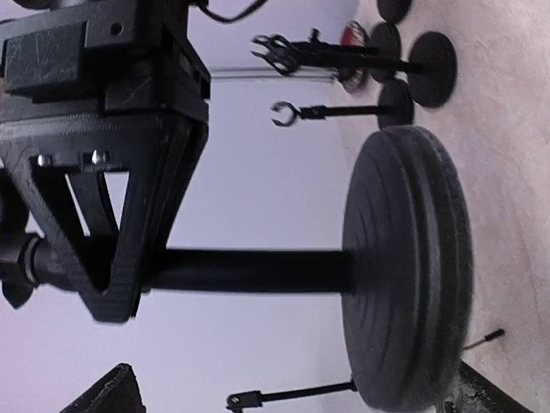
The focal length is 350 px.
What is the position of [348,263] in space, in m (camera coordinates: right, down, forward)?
(0.027, 0.021, 0.127)

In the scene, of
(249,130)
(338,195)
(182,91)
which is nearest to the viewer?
(182,91)

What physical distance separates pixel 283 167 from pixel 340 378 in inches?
18.61

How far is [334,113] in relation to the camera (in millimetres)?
548

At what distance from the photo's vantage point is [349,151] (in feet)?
2.681

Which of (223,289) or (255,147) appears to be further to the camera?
(255,147)

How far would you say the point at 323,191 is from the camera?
2.583 feet

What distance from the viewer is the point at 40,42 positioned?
68 millimetres

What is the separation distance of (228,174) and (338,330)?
0.411 m

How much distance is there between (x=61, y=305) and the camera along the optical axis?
24.03 inches

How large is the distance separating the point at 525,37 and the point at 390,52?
29.7 cm

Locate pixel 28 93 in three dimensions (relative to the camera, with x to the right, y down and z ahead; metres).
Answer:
(-0.067, -0.031, 0.076)

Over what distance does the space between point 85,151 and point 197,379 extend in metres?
0.607

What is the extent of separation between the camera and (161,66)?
0.089 meters

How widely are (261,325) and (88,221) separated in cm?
55.3

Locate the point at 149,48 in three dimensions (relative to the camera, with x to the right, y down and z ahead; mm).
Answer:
(-32, -40, 79)

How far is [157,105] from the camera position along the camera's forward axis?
87mm

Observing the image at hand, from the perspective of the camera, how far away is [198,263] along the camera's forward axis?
0.399 feet

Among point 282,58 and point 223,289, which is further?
point 282,58

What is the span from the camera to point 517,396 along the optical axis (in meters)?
0.284

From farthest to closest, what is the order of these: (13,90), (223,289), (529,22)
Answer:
(529,22)
(223,289)
(13,90)

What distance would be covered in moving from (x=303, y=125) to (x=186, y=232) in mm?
393

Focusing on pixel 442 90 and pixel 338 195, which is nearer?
pixel 442 90
